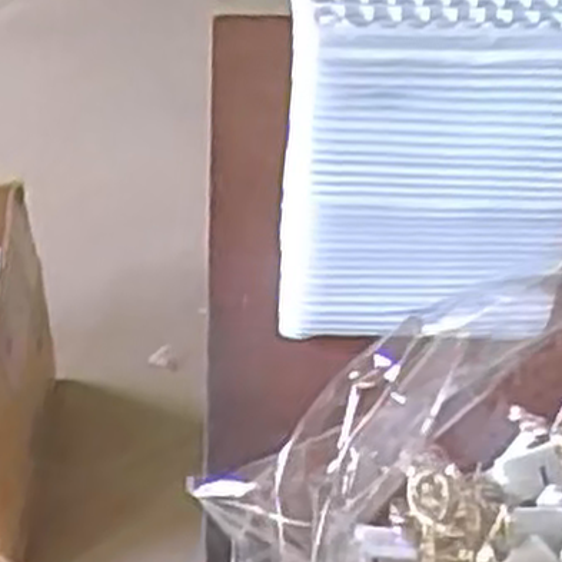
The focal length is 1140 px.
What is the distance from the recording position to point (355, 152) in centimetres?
48.7

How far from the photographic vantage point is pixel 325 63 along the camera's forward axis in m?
0.455

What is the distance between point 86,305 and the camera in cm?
186.4

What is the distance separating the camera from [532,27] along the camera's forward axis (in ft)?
1.488

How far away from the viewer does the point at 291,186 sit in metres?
0.510

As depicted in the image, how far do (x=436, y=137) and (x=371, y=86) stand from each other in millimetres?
40

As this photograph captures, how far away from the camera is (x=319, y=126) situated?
479mm

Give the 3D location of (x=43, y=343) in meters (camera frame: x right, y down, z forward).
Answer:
(-0.297, 0.079, 1.470)

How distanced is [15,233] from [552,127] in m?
1.003

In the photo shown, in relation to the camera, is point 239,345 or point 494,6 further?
point 239,345

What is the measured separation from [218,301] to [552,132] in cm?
19.6

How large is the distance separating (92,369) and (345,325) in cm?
128.2

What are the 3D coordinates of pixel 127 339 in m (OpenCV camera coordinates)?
(-0.231, 0.089, 1.767)

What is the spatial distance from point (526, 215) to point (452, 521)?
15.3 centimetres

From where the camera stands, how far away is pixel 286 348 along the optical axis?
547mm

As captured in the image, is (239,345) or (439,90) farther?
(239,345)

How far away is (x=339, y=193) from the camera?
49.9cm

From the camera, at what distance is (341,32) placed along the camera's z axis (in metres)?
0.453

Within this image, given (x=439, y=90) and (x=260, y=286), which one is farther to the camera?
(x=260, y=286)

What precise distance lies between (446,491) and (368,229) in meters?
0.137

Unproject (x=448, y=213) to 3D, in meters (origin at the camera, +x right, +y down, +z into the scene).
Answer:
(0.075, -0.030, 0.501)
